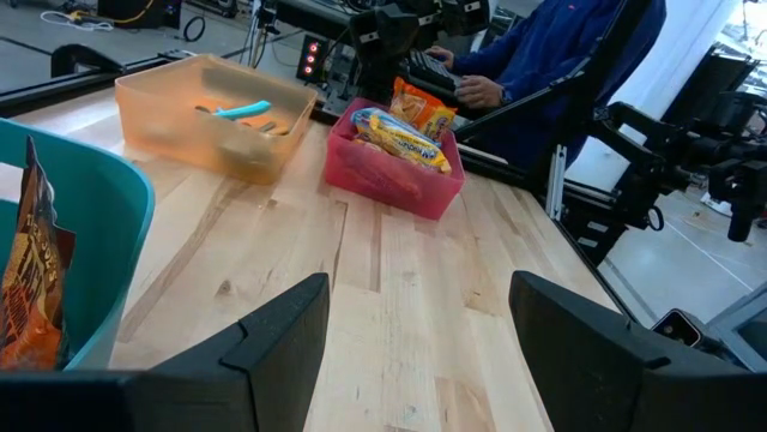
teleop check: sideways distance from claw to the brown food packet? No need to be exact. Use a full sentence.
The TCP must translate sideways to align with the brown food packet, by 14 centimetres to the left.

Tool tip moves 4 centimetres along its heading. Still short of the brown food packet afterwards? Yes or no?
No

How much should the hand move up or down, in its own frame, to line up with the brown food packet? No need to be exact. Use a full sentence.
In the gripper frame, the vertical correction needed to align with the brown food packet is 4 centimetres down.

